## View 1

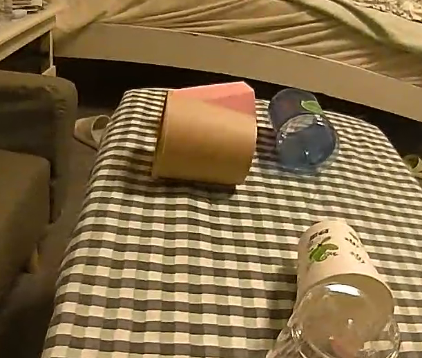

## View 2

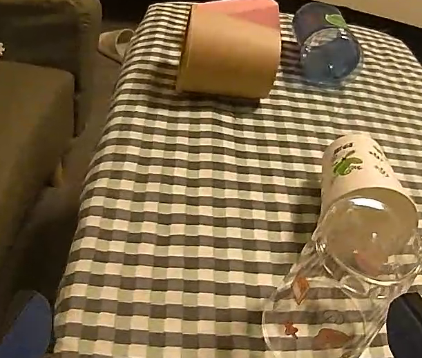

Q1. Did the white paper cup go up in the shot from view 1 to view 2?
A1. yes

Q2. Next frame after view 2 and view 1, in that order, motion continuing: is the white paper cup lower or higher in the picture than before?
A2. lower

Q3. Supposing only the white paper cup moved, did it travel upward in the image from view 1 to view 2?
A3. yes

